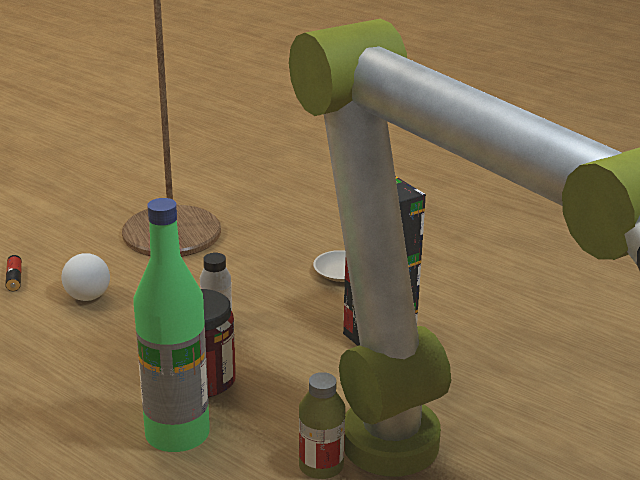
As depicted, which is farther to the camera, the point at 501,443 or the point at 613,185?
the point at 501,443

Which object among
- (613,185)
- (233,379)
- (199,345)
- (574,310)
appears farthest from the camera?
(574,310)

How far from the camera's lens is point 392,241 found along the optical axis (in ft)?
3.68

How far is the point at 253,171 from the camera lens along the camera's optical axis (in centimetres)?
187.5

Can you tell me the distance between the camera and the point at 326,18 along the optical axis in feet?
8.71

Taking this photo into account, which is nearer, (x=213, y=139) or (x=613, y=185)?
(x=613, y=185)

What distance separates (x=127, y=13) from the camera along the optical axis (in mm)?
2671

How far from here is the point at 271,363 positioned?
137.4cm

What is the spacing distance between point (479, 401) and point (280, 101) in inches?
40.21

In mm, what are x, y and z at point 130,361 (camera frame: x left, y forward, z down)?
(245, 1374, 157)

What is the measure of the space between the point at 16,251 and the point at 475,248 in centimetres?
70.5

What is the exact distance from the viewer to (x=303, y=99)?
1108mm

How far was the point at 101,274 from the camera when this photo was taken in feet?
4.83

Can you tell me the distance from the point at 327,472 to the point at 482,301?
43.4 centimetres

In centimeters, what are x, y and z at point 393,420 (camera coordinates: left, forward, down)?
(-8.1, 117.5, 20.0)

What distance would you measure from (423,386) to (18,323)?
60.2cm

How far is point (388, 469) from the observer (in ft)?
3.87

